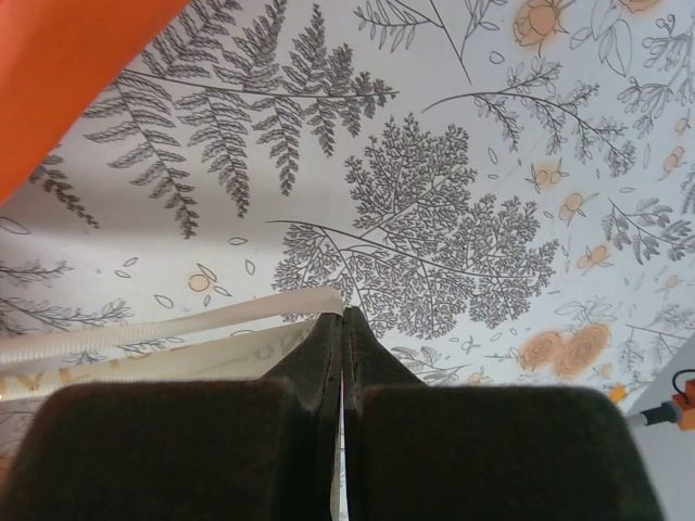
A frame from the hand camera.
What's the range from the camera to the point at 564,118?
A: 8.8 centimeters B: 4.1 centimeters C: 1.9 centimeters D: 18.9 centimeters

D

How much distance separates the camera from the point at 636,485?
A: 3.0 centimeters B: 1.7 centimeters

A

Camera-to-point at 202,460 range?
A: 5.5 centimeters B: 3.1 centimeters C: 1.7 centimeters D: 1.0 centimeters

B

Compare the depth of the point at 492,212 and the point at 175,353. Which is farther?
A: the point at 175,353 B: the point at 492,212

B

